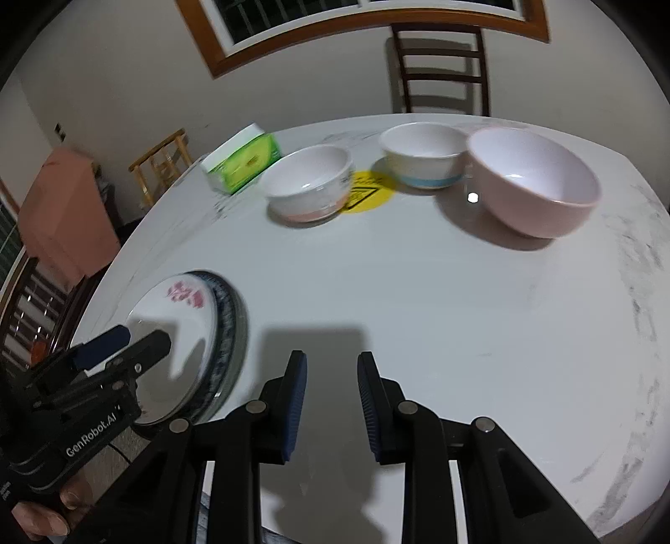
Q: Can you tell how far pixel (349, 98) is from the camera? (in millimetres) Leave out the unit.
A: 897
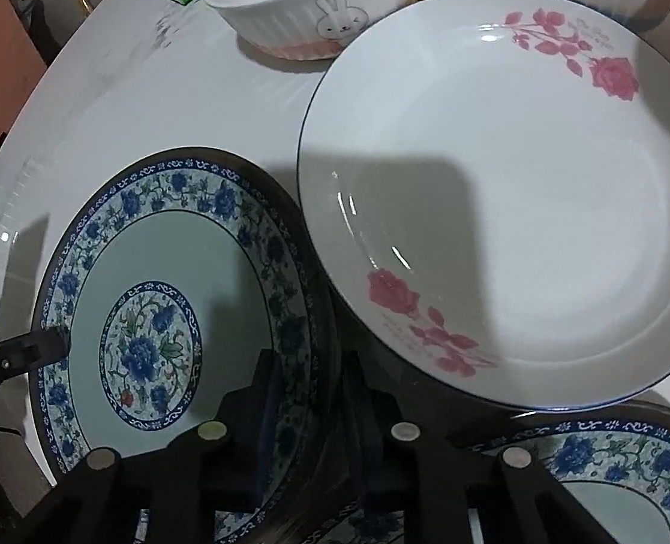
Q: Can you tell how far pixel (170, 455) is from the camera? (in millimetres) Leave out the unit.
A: 66
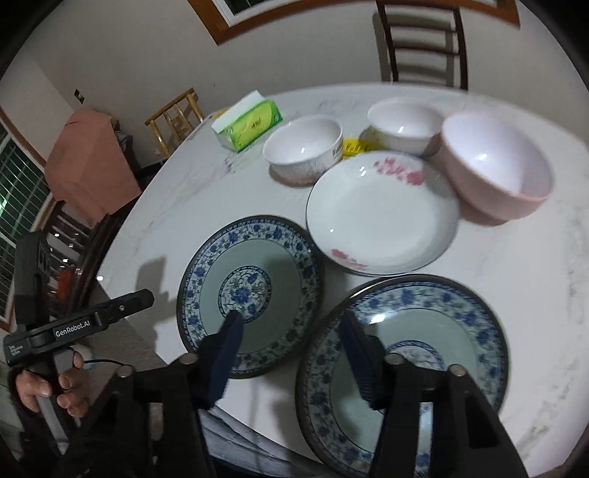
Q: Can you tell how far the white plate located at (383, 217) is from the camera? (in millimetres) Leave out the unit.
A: 246
